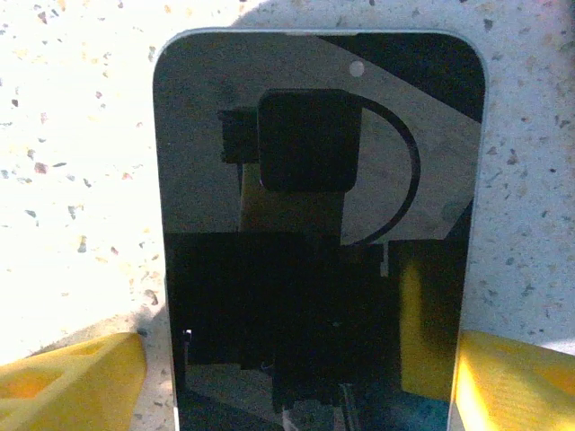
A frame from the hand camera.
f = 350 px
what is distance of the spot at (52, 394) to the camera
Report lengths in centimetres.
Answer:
Roughly 6.2 centimetres.
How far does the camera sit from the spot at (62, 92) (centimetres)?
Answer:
Roughly 8.2 centimetres.
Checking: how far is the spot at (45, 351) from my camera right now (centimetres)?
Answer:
Roughly 9.4 centimetres.
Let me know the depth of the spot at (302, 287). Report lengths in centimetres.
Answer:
Roughly 8.2 centimetres.
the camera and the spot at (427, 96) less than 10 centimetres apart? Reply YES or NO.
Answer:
YES.
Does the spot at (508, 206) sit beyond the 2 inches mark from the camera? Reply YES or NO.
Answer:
YES.
